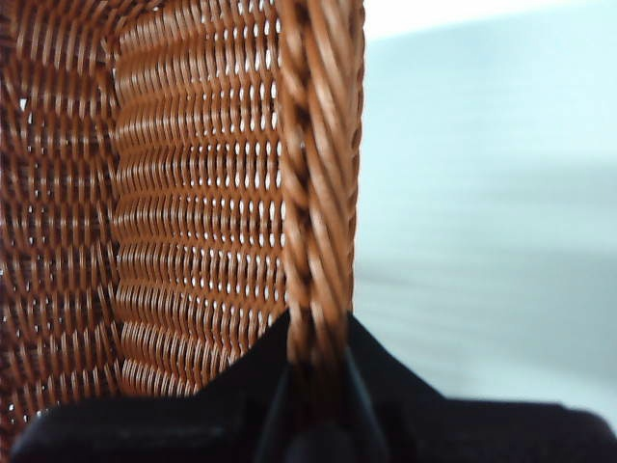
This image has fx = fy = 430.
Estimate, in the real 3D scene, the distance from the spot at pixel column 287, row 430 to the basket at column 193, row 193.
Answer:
0.143 m
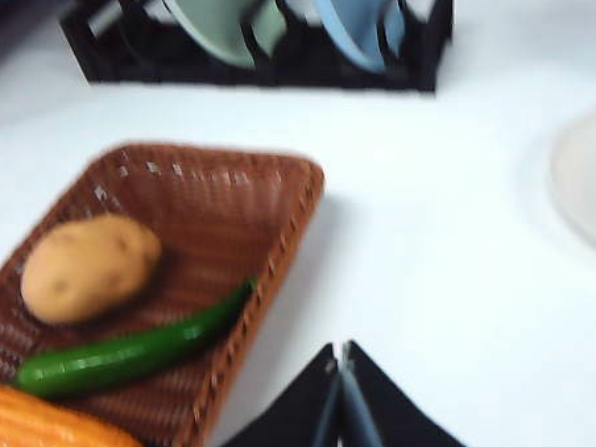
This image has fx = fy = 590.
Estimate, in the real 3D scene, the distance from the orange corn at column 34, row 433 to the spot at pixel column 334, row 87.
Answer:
0.415 m
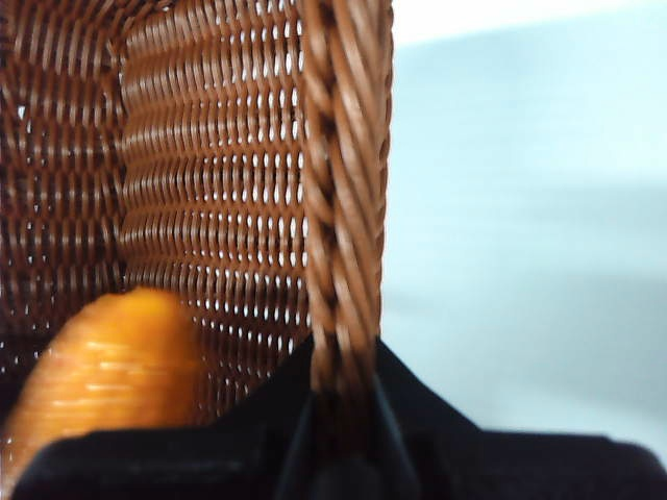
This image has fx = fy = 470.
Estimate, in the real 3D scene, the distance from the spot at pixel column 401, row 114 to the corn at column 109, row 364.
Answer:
0.257 m
